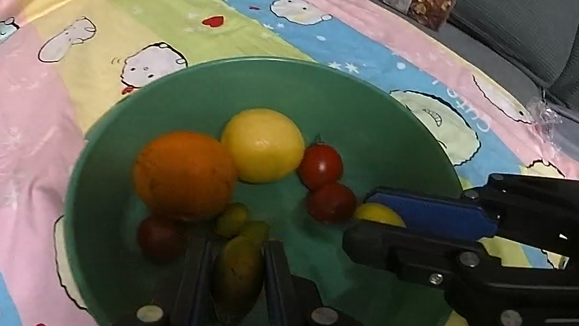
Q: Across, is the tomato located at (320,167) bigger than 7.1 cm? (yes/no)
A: No.
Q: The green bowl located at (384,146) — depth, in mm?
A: 212 mm.
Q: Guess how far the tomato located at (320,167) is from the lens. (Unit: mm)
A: 230 mm.
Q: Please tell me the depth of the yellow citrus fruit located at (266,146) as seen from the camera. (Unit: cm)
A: 21.7 cm.
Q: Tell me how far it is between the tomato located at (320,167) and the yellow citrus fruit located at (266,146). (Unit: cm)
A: 4.4 cm.
